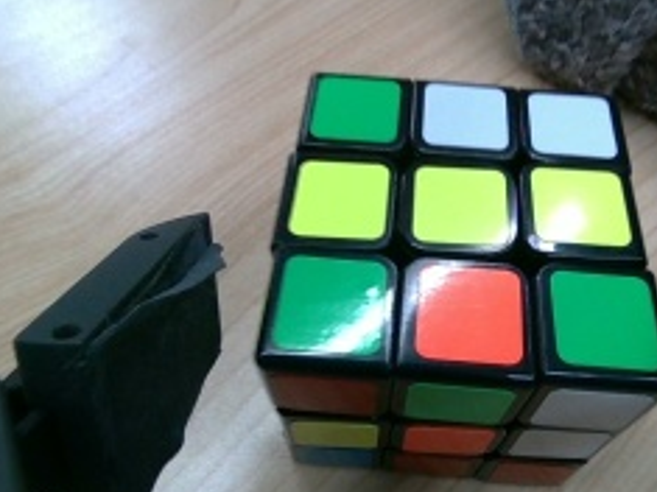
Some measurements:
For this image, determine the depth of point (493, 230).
Relative to the camera, point (493, 230) sits at a depth of 8.0 centimeters.

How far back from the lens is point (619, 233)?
Seen from the camera, point (619, 233) lies at a depth of 7.8 centimeters.

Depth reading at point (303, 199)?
Seen from the camera, point (303, 199) lies at a depth of 8.6 centimeters.

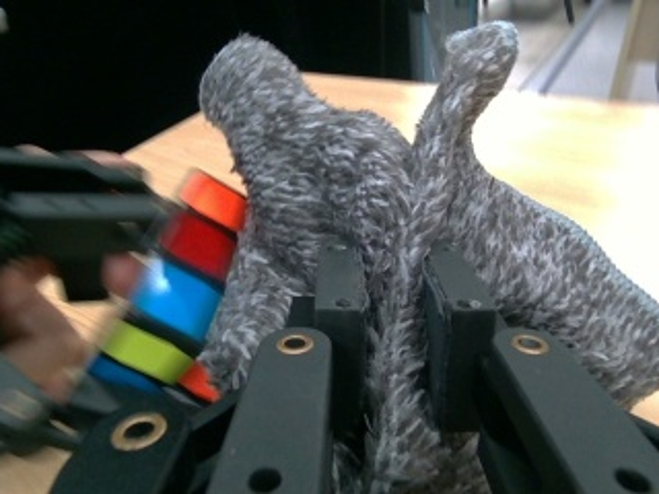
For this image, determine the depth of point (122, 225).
Relative to the camera, point (122, 225) sits at a depth of 15.4 centimeters.

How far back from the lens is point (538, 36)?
Seen from the camera, point (538, 36) lies at a depth of 272.8 centimeters.

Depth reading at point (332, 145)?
Seen from the camera, point (332, 145) lies at a depth of 10.2 centimeters.

